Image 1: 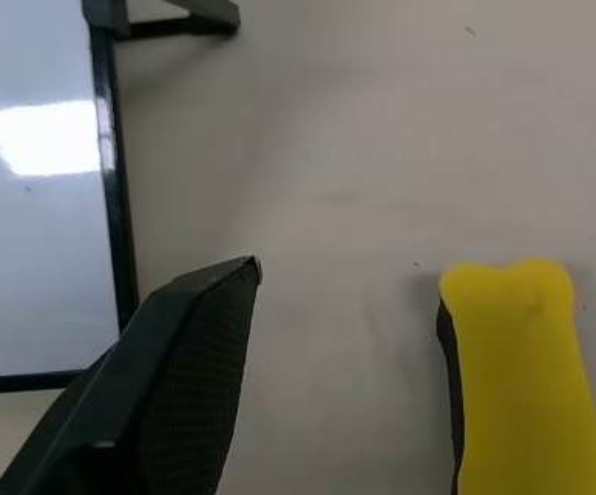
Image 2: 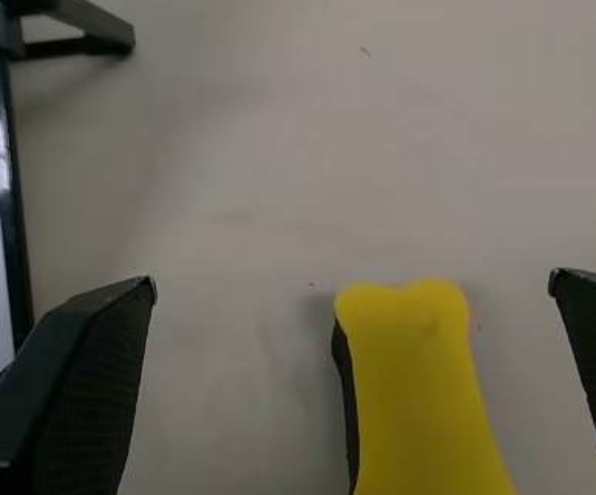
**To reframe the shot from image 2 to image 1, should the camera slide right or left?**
left

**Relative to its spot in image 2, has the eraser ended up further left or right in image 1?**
right

